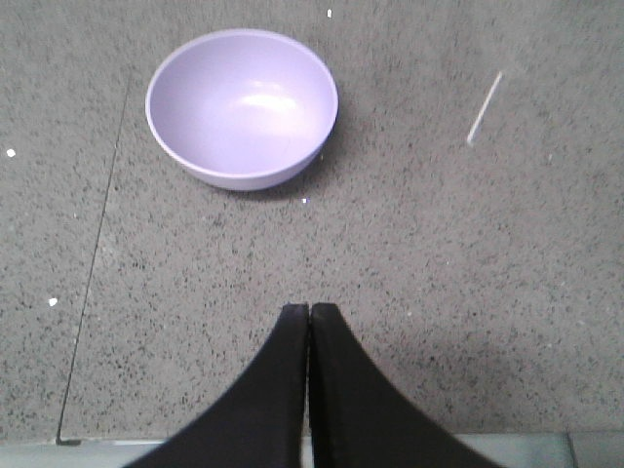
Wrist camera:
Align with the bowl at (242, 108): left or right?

Left.

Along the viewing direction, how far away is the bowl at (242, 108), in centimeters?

39.0 centimeters.

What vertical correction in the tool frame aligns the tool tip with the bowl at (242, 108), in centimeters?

Up 1.3 centimeters.

